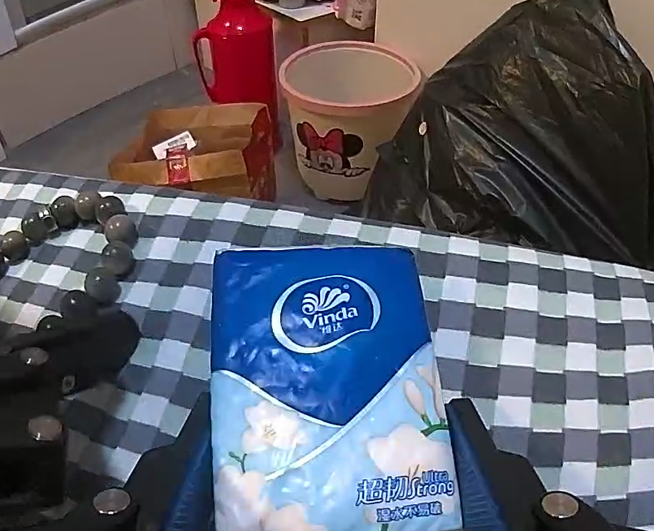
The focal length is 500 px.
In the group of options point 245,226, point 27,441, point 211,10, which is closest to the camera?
point 27,441

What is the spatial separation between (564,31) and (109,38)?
1053 millimetres

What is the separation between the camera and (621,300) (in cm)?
14.3

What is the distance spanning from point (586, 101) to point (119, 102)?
1.112m

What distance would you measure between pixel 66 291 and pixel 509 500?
0.154 meters

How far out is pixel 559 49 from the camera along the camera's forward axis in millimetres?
479

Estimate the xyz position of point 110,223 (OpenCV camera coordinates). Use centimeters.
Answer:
(-7.8, -1.5, 17.0)

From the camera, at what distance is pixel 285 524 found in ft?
0.285

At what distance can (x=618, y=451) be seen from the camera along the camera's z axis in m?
0.113

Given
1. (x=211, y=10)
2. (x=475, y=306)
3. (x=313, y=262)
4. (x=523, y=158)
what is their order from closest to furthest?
(x=313, y=262) < (x=475, y=306) < (x=523, y=158) < (x=211, y=10)

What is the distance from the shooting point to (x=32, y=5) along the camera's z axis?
0.906m

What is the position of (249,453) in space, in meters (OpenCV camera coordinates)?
(-0.015, 0.037, 0.094)

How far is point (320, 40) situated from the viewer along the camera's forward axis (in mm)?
891

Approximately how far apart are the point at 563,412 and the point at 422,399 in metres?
0.050

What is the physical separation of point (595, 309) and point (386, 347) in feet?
0.258

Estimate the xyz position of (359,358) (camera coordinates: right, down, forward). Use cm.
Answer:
(0.7, 2.0, 10.7)

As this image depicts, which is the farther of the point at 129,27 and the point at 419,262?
the point at 129,27

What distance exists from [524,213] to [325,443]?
512mm

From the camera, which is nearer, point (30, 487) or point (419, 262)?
point (30, 487)

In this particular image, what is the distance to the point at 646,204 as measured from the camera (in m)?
0.462

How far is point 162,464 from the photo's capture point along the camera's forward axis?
0.086 m

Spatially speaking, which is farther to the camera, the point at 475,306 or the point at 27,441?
the point at 475,306

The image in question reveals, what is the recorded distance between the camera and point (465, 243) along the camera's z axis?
0.533 feet
